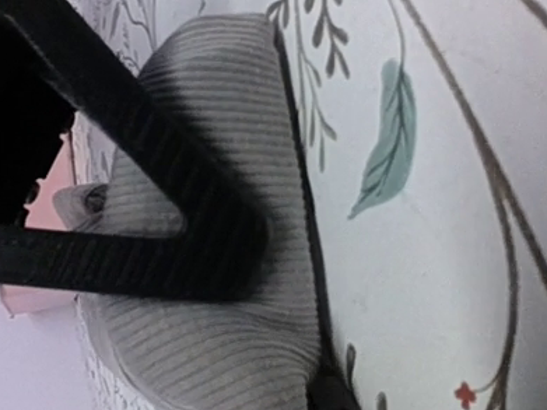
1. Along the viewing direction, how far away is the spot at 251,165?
3 inches
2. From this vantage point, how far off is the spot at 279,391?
3 inches
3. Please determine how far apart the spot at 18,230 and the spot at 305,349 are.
2 inches
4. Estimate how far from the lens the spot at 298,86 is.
4 inches
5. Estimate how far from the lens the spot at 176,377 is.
3 inches
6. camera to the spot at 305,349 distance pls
3 inches
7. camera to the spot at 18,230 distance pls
3 inches
